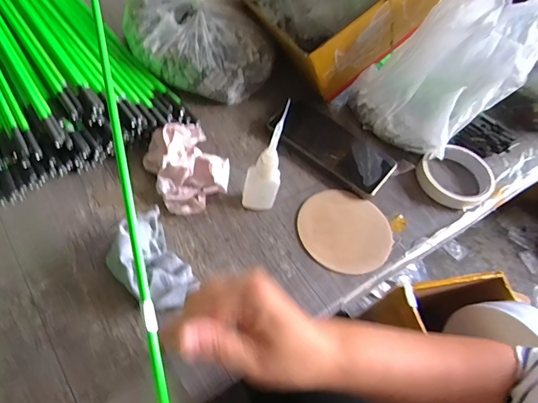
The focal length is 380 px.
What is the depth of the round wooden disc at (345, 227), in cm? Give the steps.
Edge pixels: (297, 232), (393, 232)
True size ≈ 11.0 cm
Size in the image = 393 − 297 = 96 px
Distance = focal length × true size ÷ size in the image = 380 × 11.0 ÷ 96 = 43.5 cm
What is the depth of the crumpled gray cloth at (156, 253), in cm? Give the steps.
Edge pixels: (122, 219), (172, 309)
True size ≈ 10.1 cm
Size in the image = √((172 − 122)² + (309 − 219)²) = 103 px
Distance = focal length × true size ÷ size in the image = 380 × 10.1 ÷ 103 = 37.3 cm
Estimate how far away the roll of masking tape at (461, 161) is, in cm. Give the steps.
Edge pixels: (416, 177), (494, 177)
True size ≈ 9.9 cm
Size in the image = 494 − 416 = 78 px
Distance = focal length × true size ÷ size in the image = 380 × 9.9 ÷ 78 = 48.2 cm
